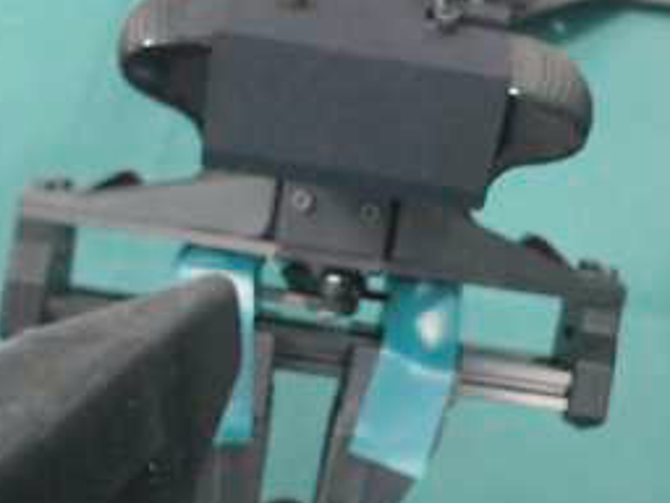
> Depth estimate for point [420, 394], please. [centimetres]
Its depth is about 35.0 cm.
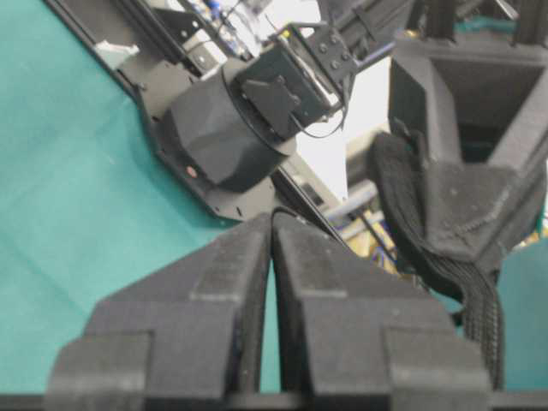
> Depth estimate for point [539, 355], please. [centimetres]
Its depth is about 62.4 cm.
